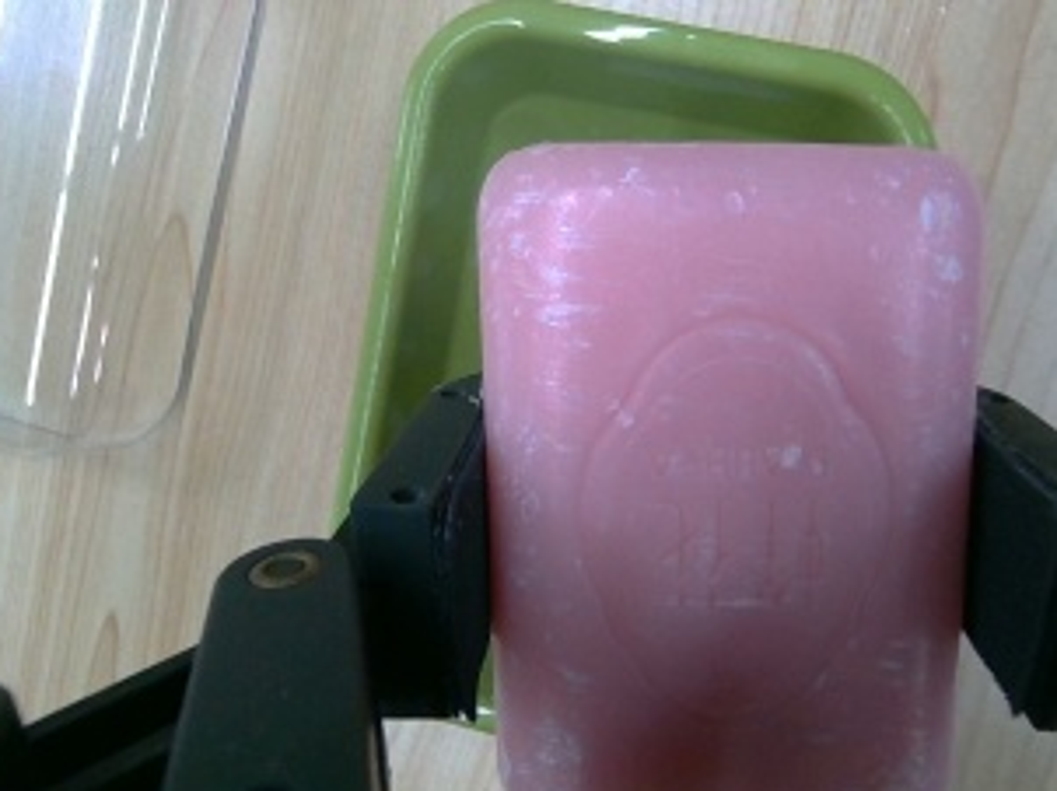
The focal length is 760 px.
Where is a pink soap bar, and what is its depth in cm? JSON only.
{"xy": [733, 285], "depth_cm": 6.7}
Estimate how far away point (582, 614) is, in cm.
7.2
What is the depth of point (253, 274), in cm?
17.7
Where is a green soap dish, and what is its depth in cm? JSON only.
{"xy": [537, 71], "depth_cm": 13.0}
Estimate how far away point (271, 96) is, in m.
0.172
